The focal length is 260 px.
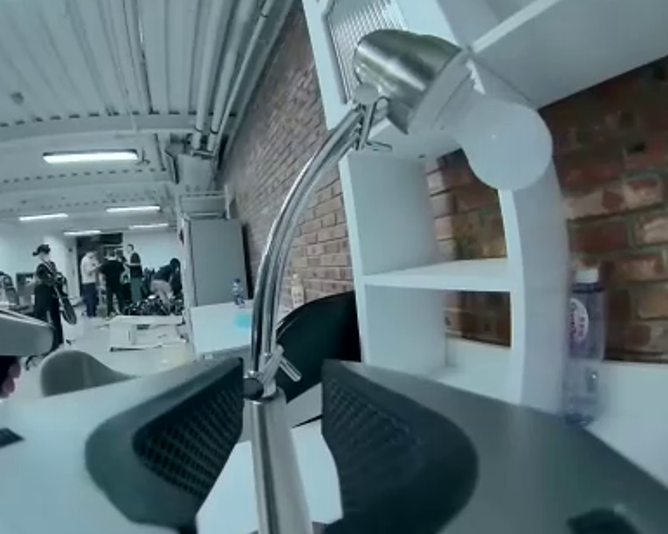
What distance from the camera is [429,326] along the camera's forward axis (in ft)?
1.868

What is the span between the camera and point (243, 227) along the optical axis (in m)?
2.491

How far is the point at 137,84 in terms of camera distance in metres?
1.689

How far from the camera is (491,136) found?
5.00 inches

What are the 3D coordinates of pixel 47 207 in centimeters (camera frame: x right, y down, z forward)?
(-459.8, -86.0, 265.3)

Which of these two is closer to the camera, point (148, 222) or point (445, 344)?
point (445, 344)

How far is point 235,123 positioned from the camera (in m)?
2.447

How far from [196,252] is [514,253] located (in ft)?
7.573

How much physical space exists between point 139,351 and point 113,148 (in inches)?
104.51

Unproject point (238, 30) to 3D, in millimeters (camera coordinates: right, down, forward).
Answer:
(-533, -1460, 1161)

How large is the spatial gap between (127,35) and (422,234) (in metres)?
2.486

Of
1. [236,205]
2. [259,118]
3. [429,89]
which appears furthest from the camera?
[236,205]

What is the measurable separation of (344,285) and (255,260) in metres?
1.354

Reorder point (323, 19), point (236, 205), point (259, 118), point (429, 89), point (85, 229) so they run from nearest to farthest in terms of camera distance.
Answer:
point (429, 89) → point (323, 19) → point (259, 118) → point (236, 205) → point (85, 229)

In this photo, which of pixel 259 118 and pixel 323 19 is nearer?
pixel 323 19

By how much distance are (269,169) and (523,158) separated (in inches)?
68.83

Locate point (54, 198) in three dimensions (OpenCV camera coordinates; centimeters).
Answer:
(-445.7, -100.5, 268.2)

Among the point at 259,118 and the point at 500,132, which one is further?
the point at 259,118

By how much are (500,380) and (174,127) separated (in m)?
3.372

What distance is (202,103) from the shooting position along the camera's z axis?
5.930ft

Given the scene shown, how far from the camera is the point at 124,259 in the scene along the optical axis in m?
3.807

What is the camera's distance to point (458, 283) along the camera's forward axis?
31.7 cm

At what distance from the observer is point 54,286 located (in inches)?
93.88
